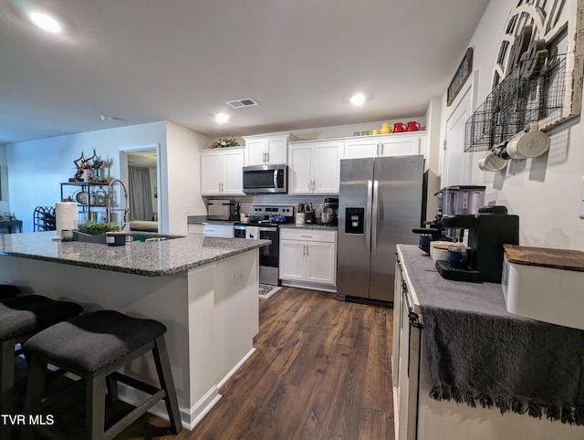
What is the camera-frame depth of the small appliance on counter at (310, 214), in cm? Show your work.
Edge pixels: (309, 203), (310, 224)
Actual size across the view ≈ 33.8 cm
Size in pixels = √((310 - 309)² + (224 - 203)²) = 21 px
Focal length ≈ 240 px
Distance from the camera = focal length · actual size / size in pixels = 240 · 33.8 / 21 = 386.3 cm
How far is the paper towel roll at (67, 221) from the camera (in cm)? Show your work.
Edge pixels: (60, 201), (60, 237)
Actual size across the view ≈ 28.1 cm
Size in pixels = 237 - 201 = 36 px
Distance from the camera = focal length · actual size / size in pixels = 240 · 28.1 / 36 = 187.3 cm
